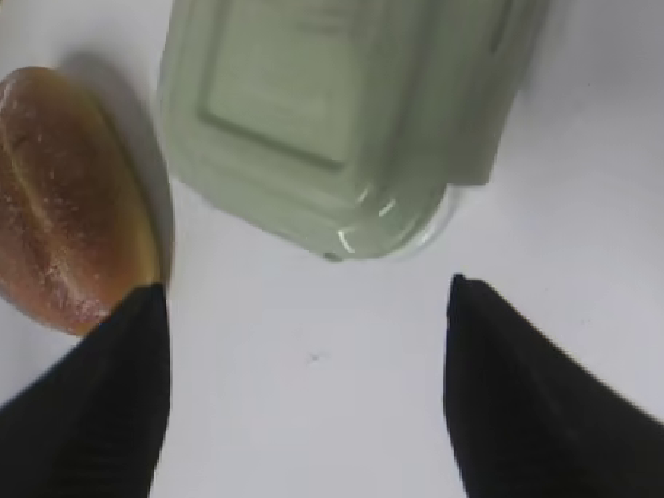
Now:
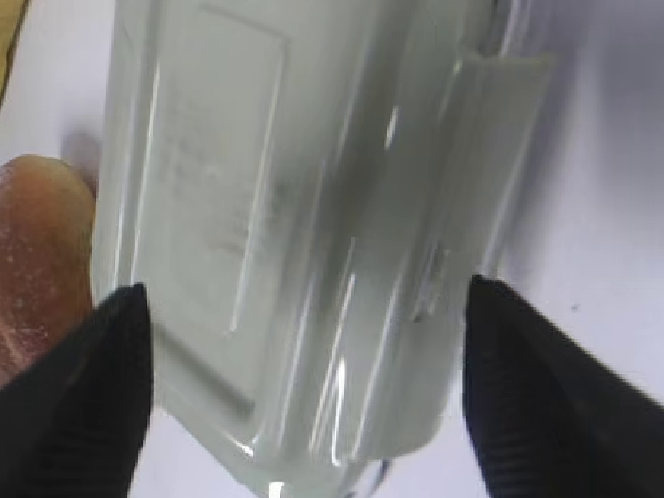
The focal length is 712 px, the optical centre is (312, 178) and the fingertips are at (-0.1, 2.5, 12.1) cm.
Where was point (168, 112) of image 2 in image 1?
out of view
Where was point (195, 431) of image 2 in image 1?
[263, 220]
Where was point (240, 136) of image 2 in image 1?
out of view
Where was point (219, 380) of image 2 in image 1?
[306, 154]
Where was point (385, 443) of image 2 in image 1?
[462, 168]
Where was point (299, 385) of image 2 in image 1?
[391, 129]
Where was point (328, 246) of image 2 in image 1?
[423, 4]
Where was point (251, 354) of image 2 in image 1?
[343, 121]
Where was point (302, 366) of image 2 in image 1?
[395, 113]
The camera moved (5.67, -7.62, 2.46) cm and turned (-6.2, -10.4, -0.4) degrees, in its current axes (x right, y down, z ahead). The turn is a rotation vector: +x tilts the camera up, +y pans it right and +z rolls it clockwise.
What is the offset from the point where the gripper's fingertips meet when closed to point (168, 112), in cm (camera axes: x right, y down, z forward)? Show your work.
Same point in image 1: out of view, so can't triangulate
Depth ~ 17.0 cm
Right of the camera = (x - centre x) * depth / focal length = (168 - 312) * 17.0 / 712 = -3.4 cm
Down from the camera = (y - centre y) * depth / focal length = (112 - 178) * 17.0 / 712 = -1.6 cm
Offset = (right, down, depth) - fingertips = (-3.4, -1.6, 17.0) - (-0.1, 2.5, 12.1) = (-3.3, -4.1, 4.9) cm
Between the fingers? no
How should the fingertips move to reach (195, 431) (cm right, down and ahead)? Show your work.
Same point in image 1: (263, 220)
Lens distortion: small
Without the rotation = (263, 220) rotated by (6.2, 10.4, 0.4) degrees = (393, 143)
Parallax in y = 143 - 431 = -288 px
Pixels from centre = 143 - 178 = -35 px
Depth = (focal length * move down - pixels from centre * move ahead) / parallax = (712 * (-7.62) - (-35) * 2.46) / (-288) = (-5425.44 - (-86.1)) / (-288) = -5339.34 / (-288) = 18.5 cm
Right of the camera = (x - centre x) * depth / focal length = (195 - 312) * 18.5 / 712 = -3.0 cm
Down from the camera = (y - centre y) * depth / focal length = (431 - 178) * 18.5 / 712 = 6.6 cm
Offset = (right, down, depth) - fingertips = (-3.0, 6.6, 18.5) - (-0.1, 2.5, 12.1) = (-2.9, 4.1, 6.4) cm
Between the fingers? no
